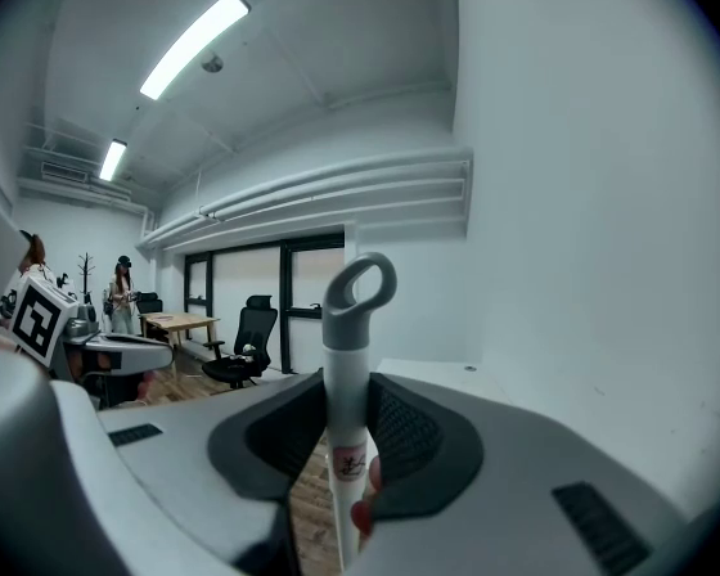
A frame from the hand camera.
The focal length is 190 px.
**What's the range from the camera to the spot at pixel <271, 323>? Round it.**
199 cm

**The spot at pixel <264, 188> — depth? Round it.**
143 cm

**Depth order question: does the spot at pixel <265, 225> come after the spot at pixel <417, 364> going away from the camera? Answer yes or no.**
yes

**What depth would a depth sensor at the camera report for the spot at pixel <305, 109>? Round it.**
182 cm

**What distance separates the spot at pixel <187, 171> from the camera? Round it.**
251 cm

**need distance the spot at pixel <264, 188> to the spot at pixel <417, 364>
Round it.**
178 cm

